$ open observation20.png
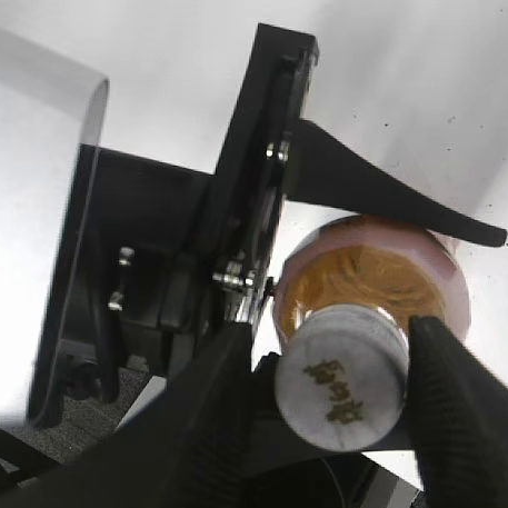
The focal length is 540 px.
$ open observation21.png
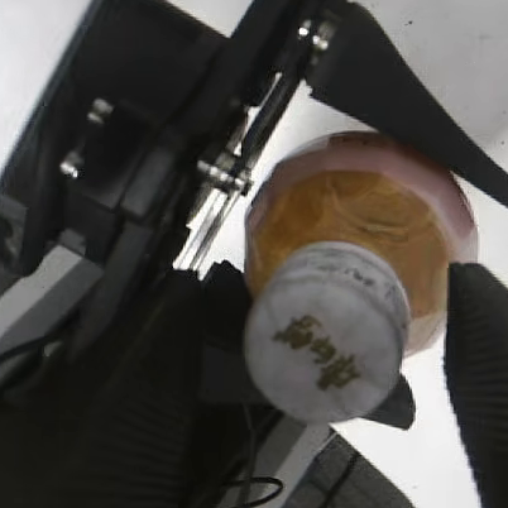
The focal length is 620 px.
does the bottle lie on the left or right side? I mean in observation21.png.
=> right
